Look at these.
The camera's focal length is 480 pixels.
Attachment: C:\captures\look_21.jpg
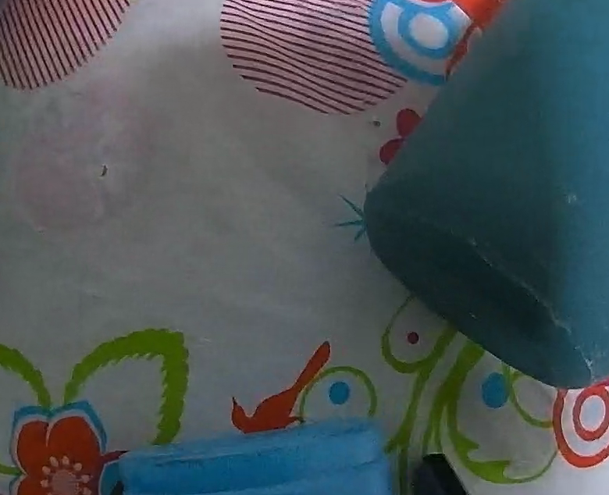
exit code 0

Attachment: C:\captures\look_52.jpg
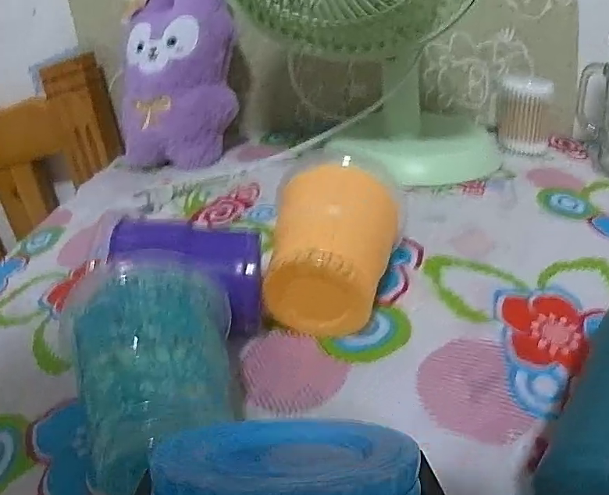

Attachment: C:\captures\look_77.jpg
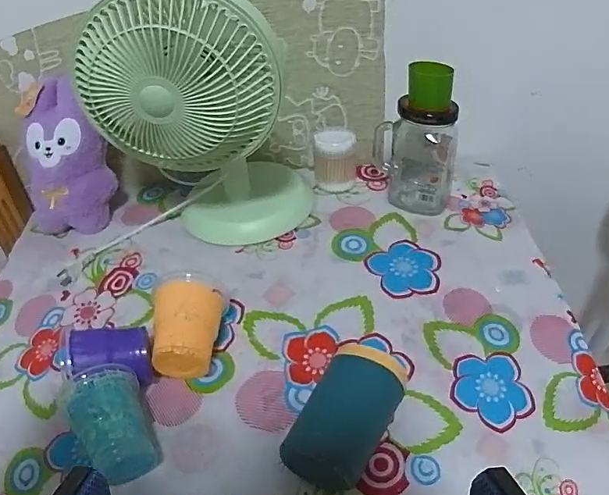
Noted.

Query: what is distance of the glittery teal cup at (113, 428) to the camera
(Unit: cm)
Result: Roughly 33.1 centimeters
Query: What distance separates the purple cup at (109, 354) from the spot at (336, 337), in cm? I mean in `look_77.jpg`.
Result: Roughly 21.4 centimeters
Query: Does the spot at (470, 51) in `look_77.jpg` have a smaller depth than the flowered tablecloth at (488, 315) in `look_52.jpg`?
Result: No
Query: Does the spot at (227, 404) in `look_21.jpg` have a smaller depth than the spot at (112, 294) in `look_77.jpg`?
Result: Yes
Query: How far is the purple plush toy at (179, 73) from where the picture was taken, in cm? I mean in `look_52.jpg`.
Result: Roughly 45.6 centimeters
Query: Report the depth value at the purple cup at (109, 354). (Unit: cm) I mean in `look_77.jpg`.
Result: Roughly 38.8 centimeters
